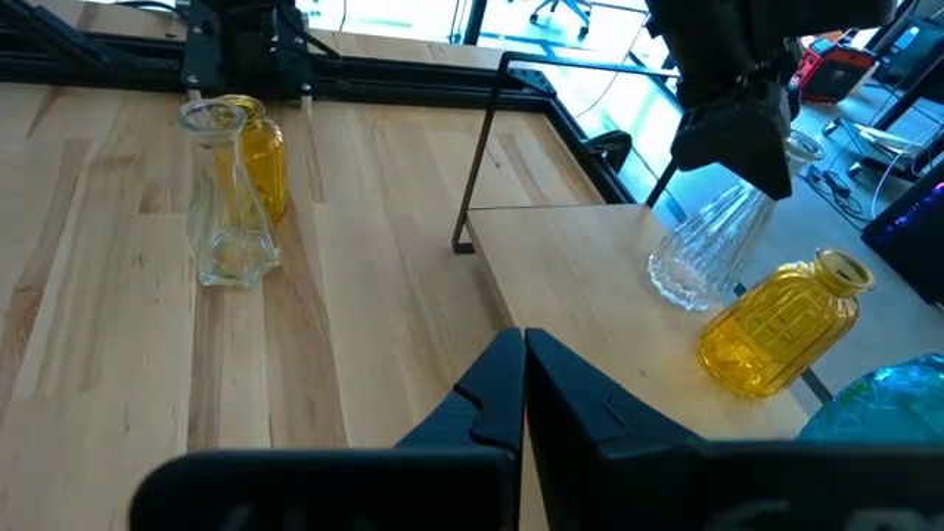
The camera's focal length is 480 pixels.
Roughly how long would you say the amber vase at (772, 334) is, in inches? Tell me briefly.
Measured end to end, the amber vase at (772, 334) is approximately 4.5 in.
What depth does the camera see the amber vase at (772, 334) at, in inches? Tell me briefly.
From the viewpoint of this photo, the amber vase at (772, 334) is 12.5 in away.
